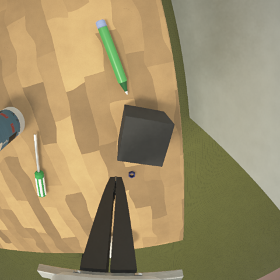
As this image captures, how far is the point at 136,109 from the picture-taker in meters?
0.225

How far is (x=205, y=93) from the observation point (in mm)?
788

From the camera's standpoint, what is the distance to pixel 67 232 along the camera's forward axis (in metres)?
0.332

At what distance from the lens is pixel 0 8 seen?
0.516 ft

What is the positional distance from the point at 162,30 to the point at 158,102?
0.096 meters

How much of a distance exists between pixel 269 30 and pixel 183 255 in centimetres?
213.0

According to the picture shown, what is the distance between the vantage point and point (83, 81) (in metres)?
0.220

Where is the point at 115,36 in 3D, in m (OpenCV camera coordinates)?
(-0.027, -0.127, 0.201)

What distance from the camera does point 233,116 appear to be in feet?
1.952

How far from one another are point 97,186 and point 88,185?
1.5 cm

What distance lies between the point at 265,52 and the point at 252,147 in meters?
0.283

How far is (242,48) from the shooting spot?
435 millimetres

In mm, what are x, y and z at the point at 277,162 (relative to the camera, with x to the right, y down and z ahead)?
(361, 57, 387)

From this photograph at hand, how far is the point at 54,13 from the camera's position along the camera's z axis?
6.98 inches

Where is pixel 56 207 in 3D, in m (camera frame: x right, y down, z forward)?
(-0.153, 0.127, 0.301)

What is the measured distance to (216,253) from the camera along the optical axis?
1870mm

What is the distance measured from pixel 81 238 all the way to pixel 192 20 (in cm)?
89.0

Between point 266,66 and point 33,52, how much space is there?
487 millimetres
